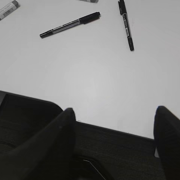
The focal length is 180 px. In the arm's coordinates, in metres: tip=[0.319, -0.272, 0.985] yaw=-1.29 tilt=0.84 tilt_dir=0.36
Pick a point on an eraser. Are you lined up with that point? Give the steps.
Eraser: at (7, 10)
Going straight down, the gripper lands at: (129, 157)
Gap right in the image ≈ -0.257 m
Gap up in the image ≈ 0.299 m
Image right, in the arm's axes = (cos(yaw), sin(yaw)) = (cos(-1.29), sin(-1.29)) = (0.277, -0.961)
Image up, in the arm's axes = (-sin(yaw), cos(yaw)) = (0.961, 0.277)
Move = gap right * image right + gap up * image up = -0.257 * (0.277, -0.961) + 0.299 * (0.961, 0.277) = (0.216, 0.330) m
Target = tip + move = (0.319, -0.272) + (0.216, 0.330) = (0.535, 0.058) m
Distance to move = sqrt(0.216^2 + 0.330^2) = 0.394 m
Lined up (within 0.02 m)? 0.394 >= 0.02, so no
